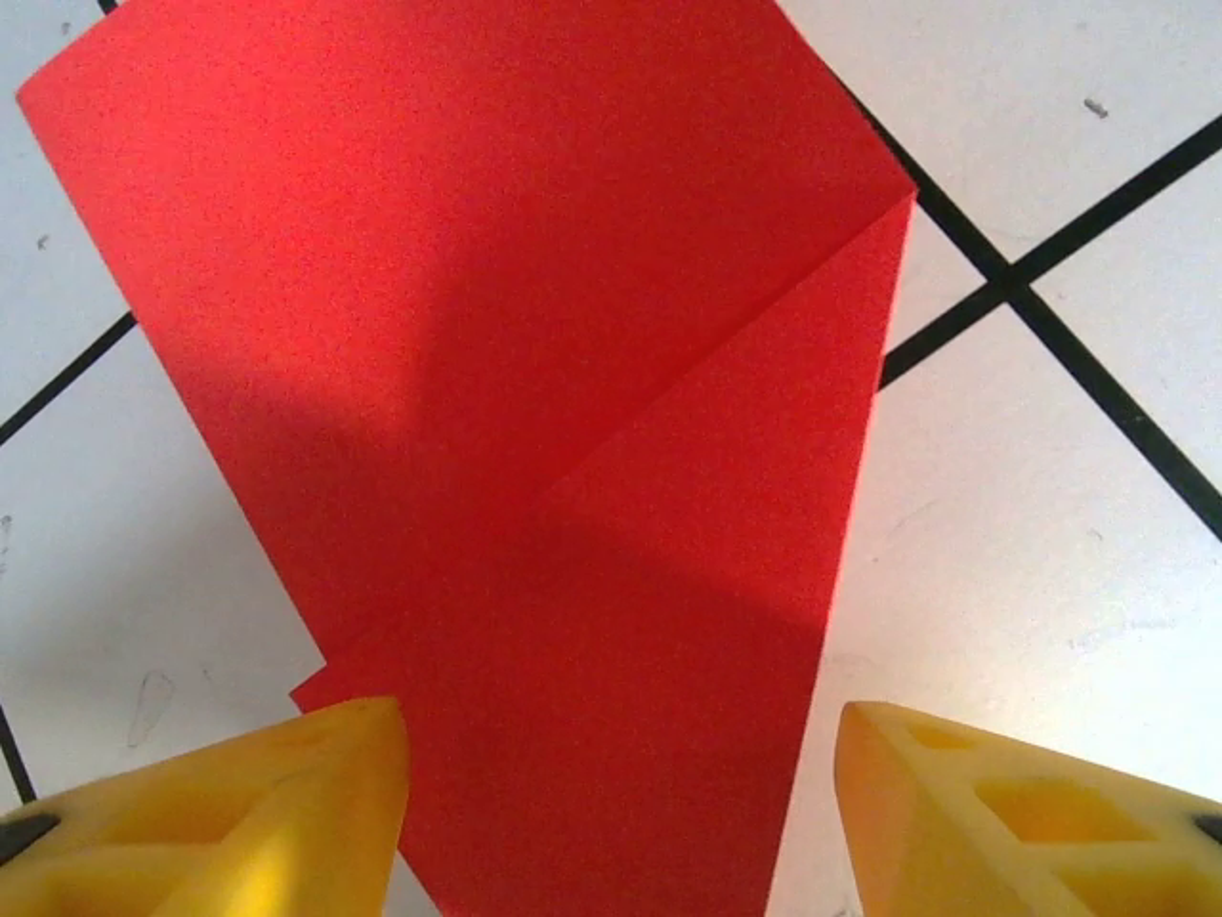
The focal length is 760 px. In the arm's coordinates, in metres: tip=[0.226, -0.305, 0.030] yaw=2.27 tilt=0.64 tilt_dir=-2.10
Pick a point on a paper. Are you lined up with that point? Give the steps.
Paper: pixel (554, 383)
Spot straight below the gripper: (640, 719)
Gap right in the picture ≈ -0.010 m
Gap up in the picture ≈ 0.047 m
Picture right, in the arm's axes = (cos(yaw), sin(yaw)) = (cos(2.27), sin(2.27)) = (-0.644, 0.765)
Picture up, in the arm's axes = (-sin(yaw), cos(yaw)) = (-0.765, -0.644)
Move = gap right × picture right + gap up × picture up = -0.010 × (-0.644, 0.765) + 0.047 × (-0.765, -0.644) = (-0.030, -0.038) m
Target = tip + move = (0.226, -0.305) + (-0.030, -0.038) = (0.196, -0.343) m
Distance to move = √((-0.030)² + (-0.038)²) = 0.048 m
Lined up (within 0.02 m)? 0.048 ≥ 0.02, so no
